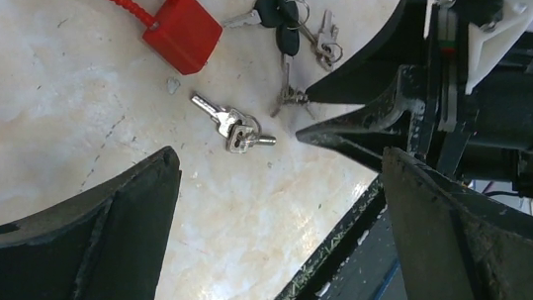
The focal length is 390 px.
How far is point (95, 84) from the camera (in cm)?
18.2
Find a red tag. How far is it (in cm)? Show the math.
Position in the image: (187, 34)
Opposite edges: (160, 10), (209, 55)
Span in pixels = sqrt((209 - 160)^2 + (55 - 10)^2) = 67 px
Real span ≈ 3.3 cm
Depth = focal length * real span / span in pixels = 390 * 3.3 / 67 = 19.2 cm
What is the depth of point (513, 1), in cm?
12.5
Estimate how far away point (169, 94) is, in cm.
21.1
